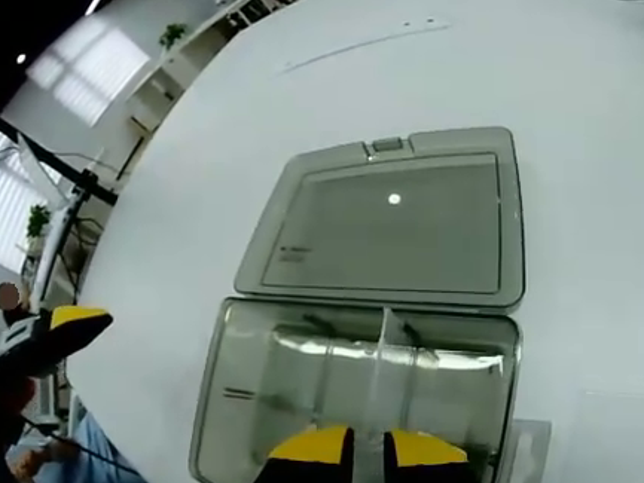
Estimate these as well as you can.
point (x=626, y=168)–point (x=552, y=179) distance (cm) = 6
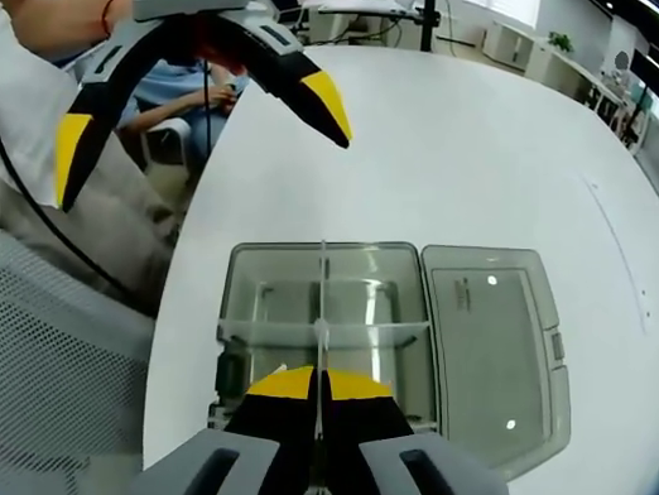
point (x=404, y=251)–the box near (x=269, y=274) distance (cm) = 9
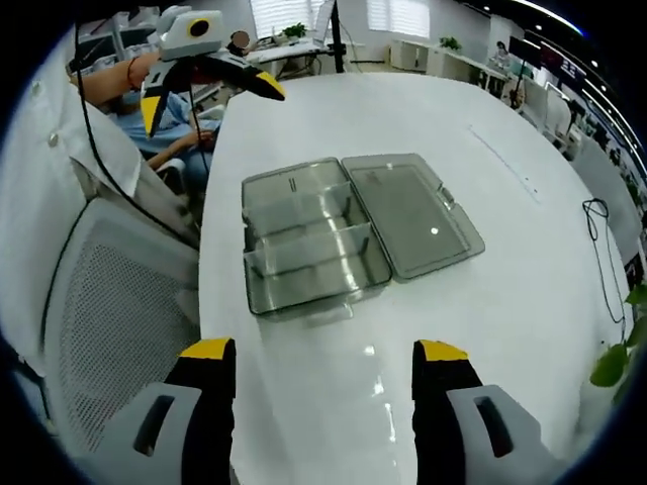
point (x=353, y=93)–point (x=182, y=225) distance (cm) = 53
